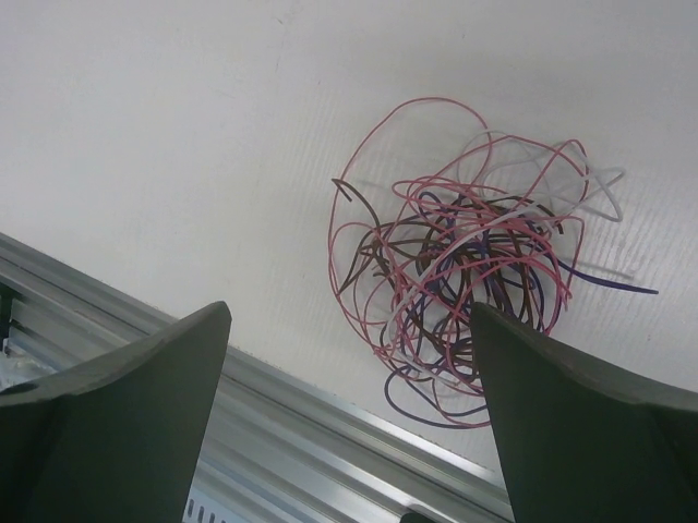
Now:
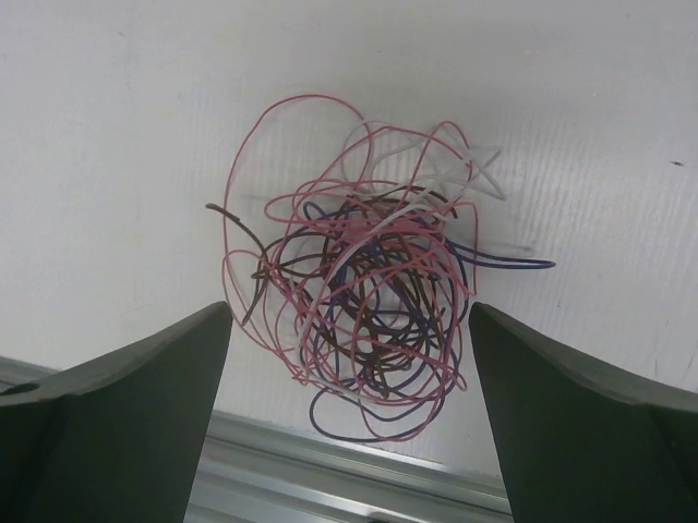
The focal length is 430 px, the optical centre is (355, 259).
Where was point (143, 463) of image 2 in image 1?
on the gripper
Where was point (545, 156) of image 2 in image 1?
[664, 190]
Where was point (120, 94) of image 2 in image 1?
[268, 73]
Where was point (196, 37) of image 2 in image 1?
[348, 33]
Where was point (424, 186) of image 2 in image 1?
[533, 199]
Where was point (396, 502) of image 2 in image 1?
[439, 500]
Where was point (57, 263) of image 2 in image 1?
[177, 212]
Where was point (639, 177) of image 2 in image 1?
out of view
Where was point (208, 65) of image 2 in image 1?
[353, 59]
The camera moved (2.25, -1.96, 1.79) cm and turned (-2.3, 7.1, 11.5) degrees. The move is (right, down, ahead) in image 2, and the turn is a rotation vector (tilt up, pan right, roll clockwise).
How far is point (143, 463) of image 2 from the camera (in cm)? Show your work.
In image 1: it moves with the camera, so can't triangulate
Depth by eye ≈ 8.9 cm
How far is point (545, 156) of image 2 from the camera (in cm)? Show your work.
In image 1: (664, 190)
Lens distortion: small
Corrected for the turn = (664, 190) rotated by (2.3, -7.1, -11.5) degrees = (572, 127)
Disparity in y = 127 - 156 = -29 px
Pixels from centre = 127 - 259 = -132 px
Depth = (focal length · move down - pixels from centre · move ahead) / disparity = (430 · (-1.96) - (-132) · 1.79) / (-29) = (-842.8 - (-236.28)) / (-29) = -606.52 / (-29) = 20.9 cm
